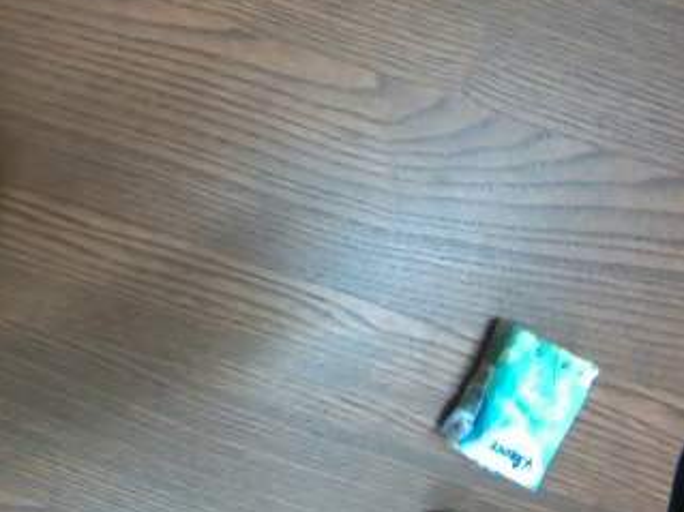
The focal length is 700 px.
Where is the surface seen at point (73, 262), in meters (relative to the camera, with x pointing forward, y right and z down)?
(0.369, -0.147, 0.004)

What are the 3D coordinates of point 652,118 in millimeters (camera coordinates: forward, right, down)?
(412, 174, -78)

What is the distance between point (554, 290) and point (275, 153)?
0.173 m

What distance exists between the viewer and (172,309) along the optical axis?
0.377 metres

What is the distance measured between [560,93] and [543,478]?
0.216 meters

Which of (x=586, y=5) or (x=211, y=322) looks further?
(x=586, y=5)

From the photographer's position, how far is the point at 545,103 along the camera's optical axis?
0.403 m

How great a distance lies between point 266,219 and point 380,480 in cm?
15.8

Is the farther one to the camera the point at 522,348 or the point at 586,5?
the point at 586,5

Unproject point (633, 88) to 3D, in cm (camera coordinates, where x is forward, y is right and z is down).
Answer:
(41.0, 16.3, -9.5)

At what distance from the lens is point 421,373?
1.302 feet

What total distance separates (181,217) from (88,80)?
9.2 cm

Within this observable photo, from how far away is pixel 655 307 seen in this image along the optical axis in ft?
1.361

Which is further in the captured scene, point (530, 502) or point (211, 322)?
point (530, 502)

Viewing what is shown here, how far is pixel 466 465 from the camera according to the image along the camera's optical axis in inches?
15.82

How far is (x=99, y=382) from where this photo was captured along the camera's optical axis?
0.373 meters

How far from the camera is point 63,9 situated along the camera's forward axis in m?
0.364

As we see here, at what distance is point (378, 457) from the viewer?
0.395m

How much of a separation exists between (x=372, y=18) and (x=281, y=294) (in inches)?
6.39

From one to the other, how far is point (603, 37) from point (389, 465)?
0.269 metres

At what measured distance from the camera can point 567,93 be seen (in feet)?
1.329
